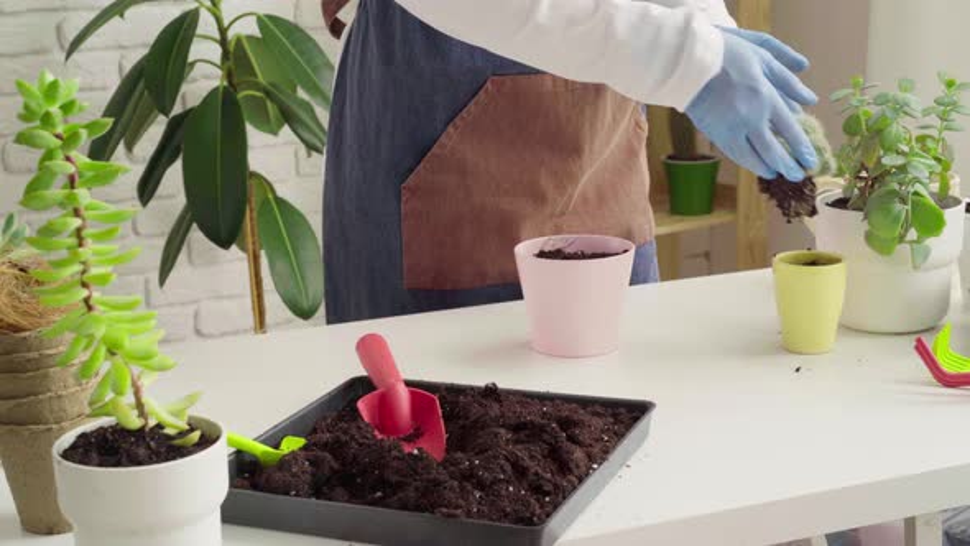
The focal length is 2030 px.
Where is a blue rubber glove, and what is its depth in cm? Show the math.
Location: (757, 107)
Edge pixels: (732, 28), (776, 176)
Size in the image = √((776 - 732)² + (176 - 28)²) = 154 px
Physical size ≈ 16.9 cm
Distance from the camera = focal length · physical size / size in the image = 2030 · 16.9 / 154 = 222.8 cm
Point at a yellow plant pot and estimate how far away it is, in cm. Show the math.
Location: (809, 300)
Edge pixels: (809, 250), (809, 354)
Size in the image = 354 - 250 = 104 px
Physical size ≈ 11.4 cm
Distance from the camera = focal length · physical size / size in the image = 2030 · 11.4 / 104 = 222.5 cm
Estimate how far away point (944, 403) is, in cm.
205.9
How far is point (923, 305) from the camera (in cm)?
227.3
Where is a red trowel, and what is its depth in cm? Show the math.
Location: (398, 402)
Edge pixels: (359, 341), (436, 459)
Size in the image = √((436 - 359)² + (459 - 341)²) = 141 px
Physical size ≈ 14.0 cm
Distance from the camera = focal length · physical size / size in the image = 2030 · 14.0 / 141 = 201.6 cm
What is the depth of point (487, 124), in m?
2.505
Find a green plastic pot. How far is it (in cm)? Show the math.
Location: (692, 185)
Edge pixels: (691, 214), (692, 160)
Size in the image = √((692 - 691)² + (214 - 160)²) = 54 px
Physical size ≈ 11.1 cm
Distance from the camera = focal length · physical size / size in the image = 2030 · 11.1 / 54 = 417.3 cm
